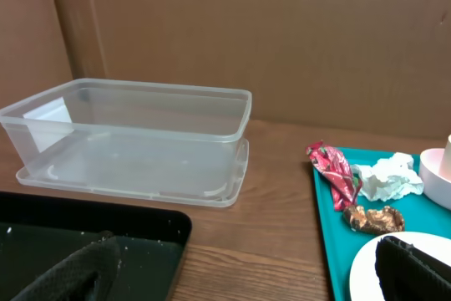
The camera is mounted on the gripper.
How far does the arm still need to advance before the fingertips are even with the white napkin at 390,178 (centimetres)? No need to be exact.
about 24 cm
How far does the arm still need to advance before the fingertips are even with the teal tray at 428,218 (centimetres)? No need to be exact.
about 21 cm
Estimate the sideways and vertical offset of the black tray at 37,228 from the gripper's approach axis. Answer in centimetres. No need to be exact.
left by 24 cm, down by 14 cm
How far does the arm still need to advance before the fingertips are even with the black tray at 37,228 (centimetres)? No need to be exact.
about 17 cm
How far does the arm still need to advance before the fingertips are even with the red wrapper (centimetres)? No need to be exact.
about 31 cm
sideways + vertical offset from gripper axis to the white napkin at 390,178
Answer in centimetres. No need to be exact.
right by 19 cm, down by 12 cm
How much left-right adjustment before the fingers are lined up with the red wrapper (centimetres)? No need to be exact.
right by 12 cm
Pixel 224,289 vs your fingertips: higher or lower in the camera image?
lower
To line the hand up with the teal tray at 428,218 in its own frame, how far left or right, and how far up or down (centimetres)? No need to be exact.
right by 24 cm, down by 16 cm
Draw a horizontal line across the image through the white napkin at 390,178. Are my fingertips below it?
yes
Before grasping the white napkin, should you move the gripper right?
yes
